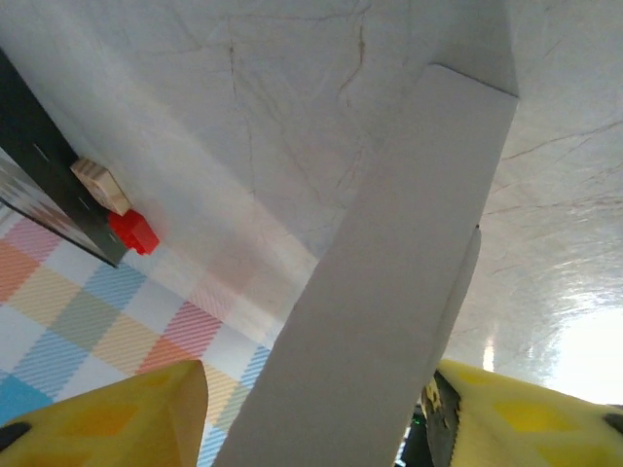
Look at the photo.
**Distance from camera to the small red block near (132, 233): does it exceed 85 centimetres? (yes/no)**
no

**What's the camera's distance to the spot at pixel (532, 134), in cm? No need to be exact.**
11 centimetres

**Which is nearer to us in this shot, the spot at pixel (440, 38) or the small wooden block near (100, 186)?**
the spot at pixel (440, 38)

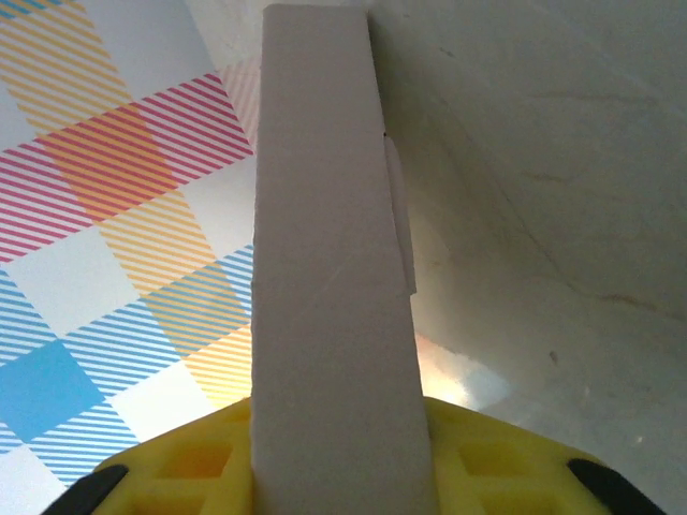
**Distance from camera to the white folded paper box near (333, 322): does it exceed 20 centimetres? (yes/no)**
no

**What's the camera's distance to the spot at pixel (667, 282), in cm? No need to be exact.**
7 centimetres

**Which is nearer to us in this shot, the spot at pixel (478, 241) or the spot at pixel (210, 50)?**
the spot at pixel (478, 241)

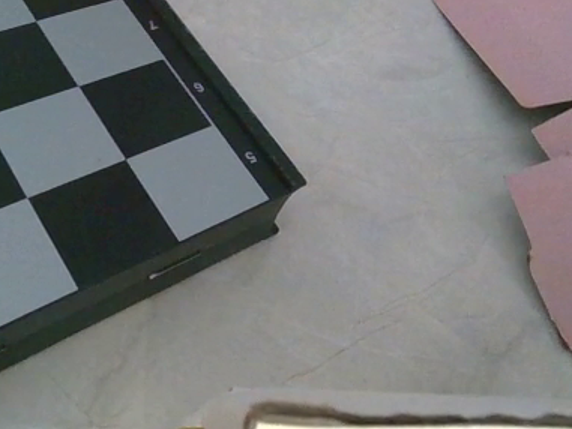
**Distance from camera to the spot at pixel (542, 263): does it exceed 50 centimetres? (yes/no)**
no

**What's the camera's distance to the spot at pixel (512, 48), in cm? No need to be exact.**
38 centimetres

**Which is nearer to us in this shot, the spot at pixel (15, 0) or the spot at pixel (143, 236)?**
the spot at pixel (143, 236)

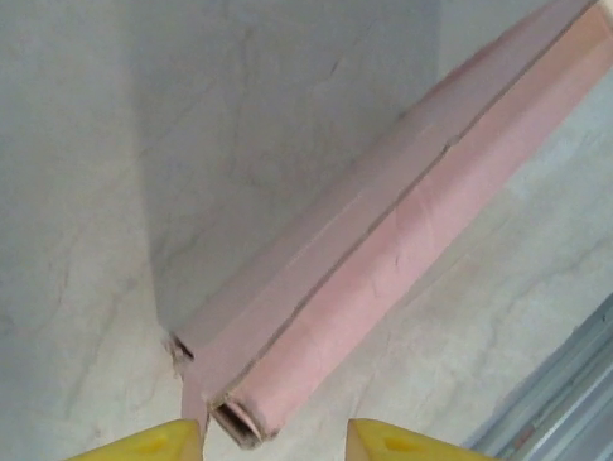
**Distance from camera to the box near (404, 217): does it exceed 8 centimetres? (yes/no)**
yes

**What's the camera's distance to the spot at pixel (486, 149), in cm? No need to be exact.**
17 centimetres

**Which is nearer to us in this shot, the spot at pixel (322, 14) or the spot at pixel (608, 139)?**
the spot at pixel (322, 14)

